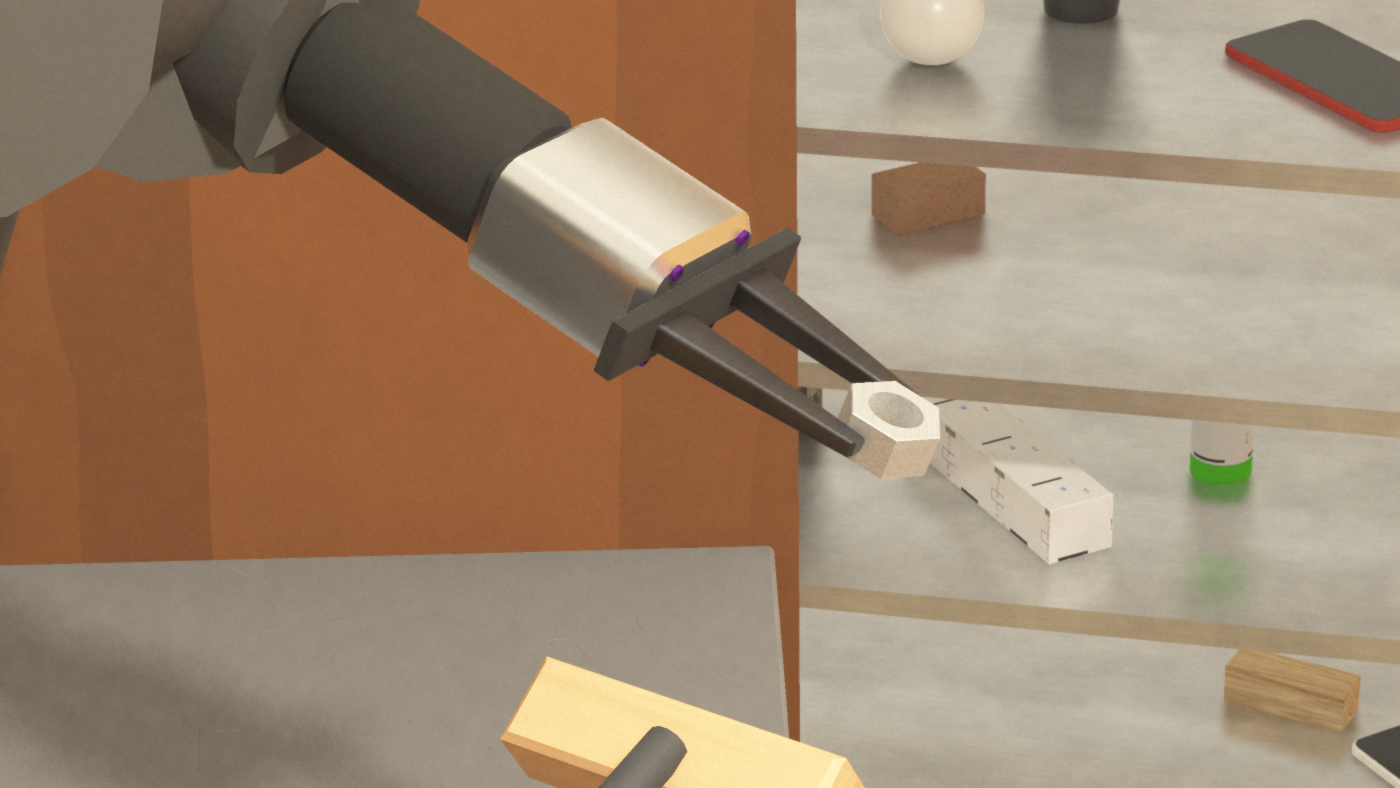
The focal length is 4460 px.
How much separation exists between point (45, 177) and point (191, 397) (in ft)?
2.158

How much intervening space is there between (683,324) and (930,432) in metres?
0.075

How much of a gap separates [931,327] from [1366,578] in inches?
13.12

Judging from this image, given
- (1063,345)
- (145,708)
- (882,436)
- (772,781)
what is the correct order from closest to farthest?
1. (772,781)
2. (882,436)
3. (145,708)
4. (1063,345)

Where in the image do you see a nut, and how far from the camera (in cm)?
(891, 428), 122.3 cm

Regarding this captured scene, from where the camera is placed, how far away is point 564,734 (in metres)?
1.116

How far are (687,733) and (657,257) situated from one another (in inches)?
6.94

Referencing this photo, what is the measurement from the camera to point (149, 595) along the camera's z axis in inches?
69.01

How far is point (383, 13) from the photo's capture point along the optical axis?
4.212 ft

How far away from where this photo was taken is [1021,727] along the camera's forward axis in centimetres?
308.8

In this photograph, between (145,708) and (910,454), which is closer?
(910,454)

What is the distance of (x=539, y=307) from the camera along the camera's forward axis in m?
1.253

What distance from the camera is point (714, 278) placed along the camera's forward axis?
1253 millimetres

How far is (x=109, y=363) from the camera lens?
173.5cm

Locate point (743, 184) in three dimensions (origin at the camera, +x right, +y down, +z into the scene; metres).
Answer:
(0.017, -0.080, 1.707)

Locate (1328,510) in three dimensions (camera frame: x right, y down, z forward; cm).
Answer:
(42.5, 7.9, 301.7)

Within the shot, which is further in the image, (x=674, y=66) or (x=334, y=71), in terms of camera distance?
(x=674, y=66)

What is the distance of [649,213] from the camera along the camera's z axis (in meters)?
1.248
